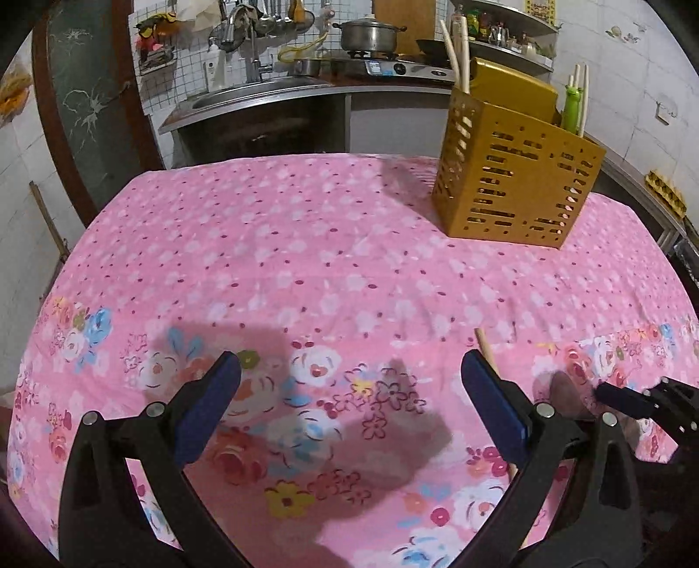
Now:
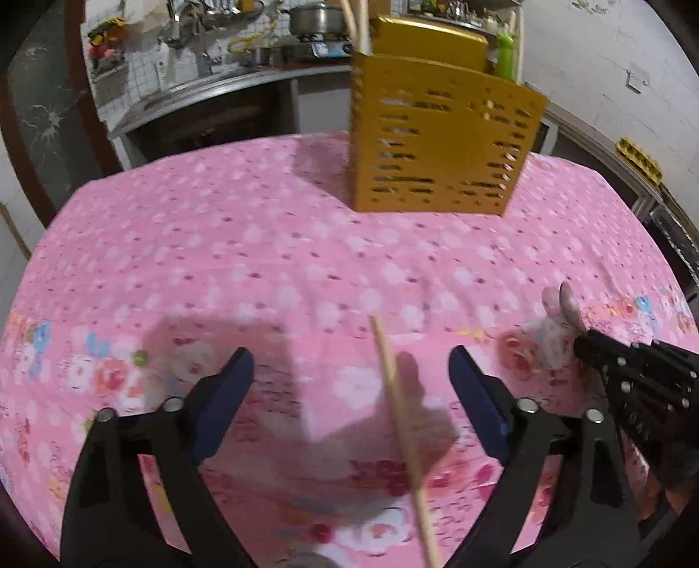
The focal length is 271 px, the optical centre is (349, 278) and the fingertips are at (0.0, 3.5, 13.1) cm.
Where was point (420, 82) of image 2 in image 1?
[519, 133]
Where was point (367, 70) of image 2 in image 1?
[482, 118]
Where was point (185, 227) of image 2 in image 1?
[283, 231]
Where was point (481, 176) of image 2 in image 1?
[549, 215]
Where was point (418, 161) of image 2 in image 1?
[506, 198]
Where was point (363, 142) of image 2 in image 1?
[467, 178]
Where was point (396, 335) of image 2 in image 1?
[495, 344]
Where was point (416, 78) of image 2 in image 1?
[517, 129]
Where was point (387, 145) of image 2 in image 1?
[485, 182]
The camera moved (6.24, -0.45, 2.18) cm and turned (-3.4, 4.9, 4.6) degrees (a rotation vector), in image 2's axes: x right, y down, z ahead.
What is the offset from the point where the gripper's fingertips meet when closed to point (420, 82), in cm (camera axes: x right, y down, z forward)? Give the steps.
Same point in image 1: (519, 133)
Lens distortion: too large to triangulate
Depth by eye ≈ 13.6 cm
Right of the camera ≈ 4.6 cm
Down from the camera ≈ -12.6 cm
Offset = (right, down, depth) - fingertips = (4.6, -12.6, 13.6) - (0.0, 3.5, 13.1) = (4.6, -16.1, 0.5) cm
Would the fingertips close on that exact spot? no
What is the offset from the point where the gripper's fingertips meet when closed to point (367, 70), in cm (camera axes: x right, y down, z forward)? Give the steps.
Same point in image 1: (482, 118)
Lens distortion: too large to triangulate
Depth by eye ≈ 12.9 cm
Right of the camera ≈ 1.1 cm
Down from the camera ≈ -12.7 cm
Offset = (right, down, depth) - fingertips = (1.1, -12.7, 12.9) - (0.0, 3.5, 13.1) = (1.1, -16.2, -0.2) cm
Would the fingertips close on that exact spot? no
